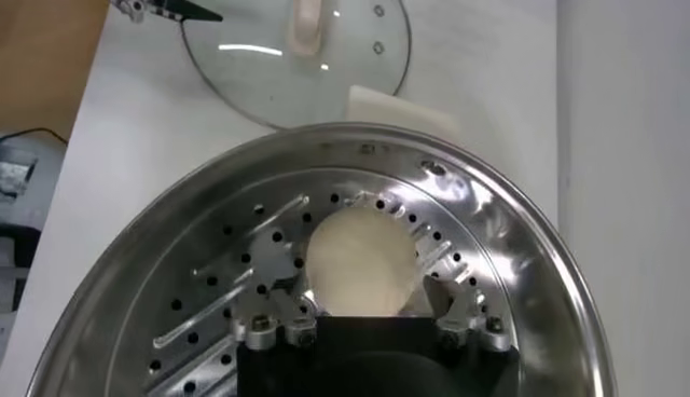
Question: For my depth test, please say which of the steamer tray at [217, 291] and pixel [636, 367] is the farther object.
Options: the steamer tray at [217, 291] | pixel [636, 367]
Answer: pixel [636, 367]

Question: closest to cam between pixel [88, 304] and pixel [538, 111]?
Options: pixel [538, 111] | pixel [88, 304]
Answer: pixel [88, 304]

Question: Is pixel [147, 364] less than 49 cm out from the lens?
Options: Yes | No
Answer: Yes

